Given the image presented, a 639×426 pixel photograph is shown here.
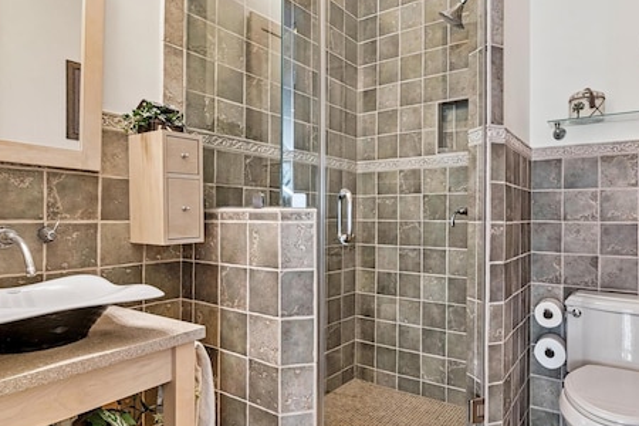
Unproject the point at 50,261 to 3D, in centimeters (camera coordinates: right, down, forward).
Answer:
(-90, 17, 147)

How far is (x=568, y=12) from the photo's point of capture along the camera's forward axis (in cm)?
198

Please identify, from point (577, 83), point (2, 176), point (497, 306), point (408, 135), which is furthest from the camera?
point (408, 135)

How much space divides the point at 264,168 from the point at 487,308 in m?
1.18

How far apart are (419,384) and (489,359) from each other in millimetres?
738

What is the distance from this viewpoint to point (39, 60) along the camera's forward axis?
56.9 inches

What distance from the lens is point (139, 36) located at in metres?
1.74

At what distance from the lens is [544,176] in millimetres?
2038

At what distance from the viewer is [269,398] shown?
4.62 feet

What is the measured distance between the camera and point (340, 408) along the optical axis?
5.62 ft

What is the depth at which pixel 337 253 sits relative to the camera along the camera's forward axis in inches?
71.3

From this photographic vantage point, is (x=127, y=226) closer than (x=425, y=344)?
Yes

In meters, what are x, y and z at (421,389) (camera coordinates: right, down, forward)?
(0.59, 1.02, 2.24)

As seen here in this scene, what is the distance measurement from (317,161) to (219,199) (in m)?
0.51

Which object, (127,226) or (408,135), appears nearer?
(127,226)

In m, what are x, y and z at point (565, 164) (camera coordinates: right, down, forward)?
(1.29, -0.25, 1.97)

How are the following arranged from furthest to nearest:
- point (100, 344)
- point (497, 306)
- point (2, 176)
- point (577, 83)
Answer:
1. point (577, 83)
2. point (497, 306)
3. point (2, 176)
4. point (100, 344)

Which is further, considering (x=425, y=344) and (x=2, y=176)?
(x=425, y=344)

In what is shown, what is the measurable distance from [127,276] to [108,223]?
0.22m

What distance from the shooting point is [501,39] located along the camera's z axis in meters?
1.74

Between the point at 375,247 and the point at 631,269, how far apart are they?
1.28 metres

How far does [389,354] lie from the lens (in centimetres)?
234

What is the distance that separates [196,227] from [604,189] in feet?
6.27
